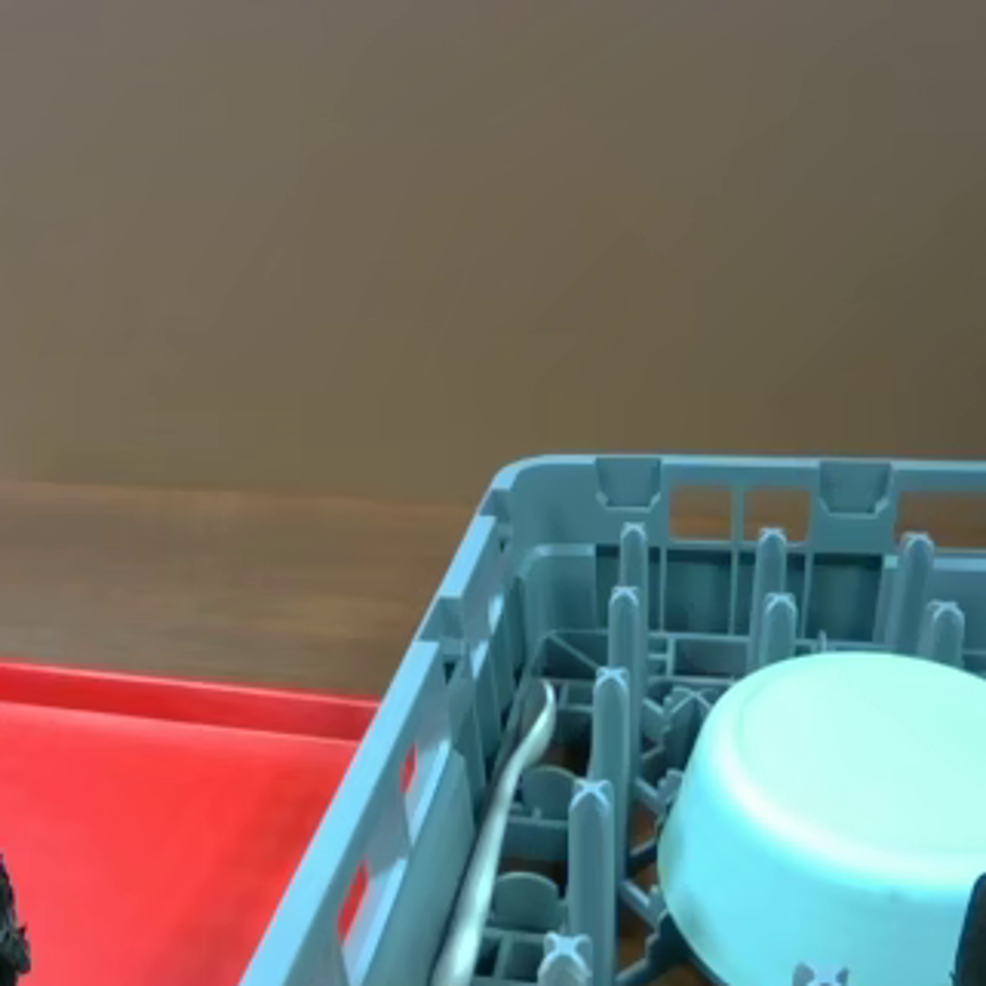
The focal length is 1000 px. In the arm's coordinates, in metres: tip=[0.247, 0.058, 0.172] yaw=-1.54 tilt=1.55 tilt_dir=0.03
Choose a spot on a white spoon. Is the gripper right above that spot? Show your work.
White spoon: at (505, 806)
Where the gripper would land: below the image
Gap right in the image ≈ -0.003 m
Gap up in the image ≈ 0.208 m
Image right, in the arm's axes = (cos(yaw), sin(yaw)) = (cos(-1.54), sin(-1.54)) = (0.031, -1.000)
Image up, in the arm's axes = (-sin(yaw), cos(yaw)) = (1.000, 0.031)
Move = gap right × image right + gap up × image up = -0.003 × (0.031, -1.000) + 0.208 × (1.000, 0.031) = (0.208, 0.009) m
Target = tip + move = (0.247, 0.058) + (0.208, 0.009) = (0.455, 0.067) m
Distance to move = √(0.208² + 0.009²) = 0.208 m
Lined up (within 0.02 m)? 0.208 ≥ 0.02, so no
